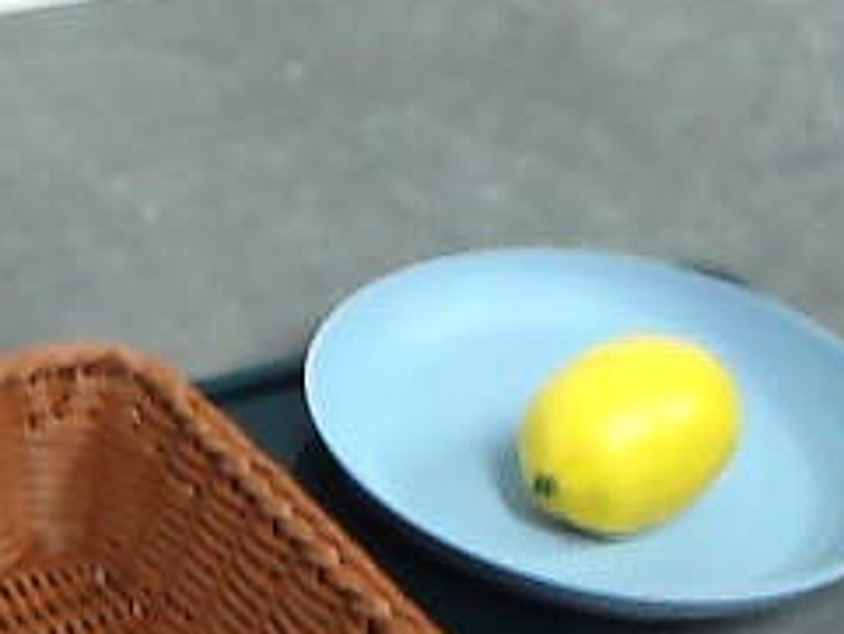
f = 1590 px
### how wide the lemon at <625, 439> is?
0.074 m

### How much distance separates the camera from the lemon at <625, 439>?
0.489 m

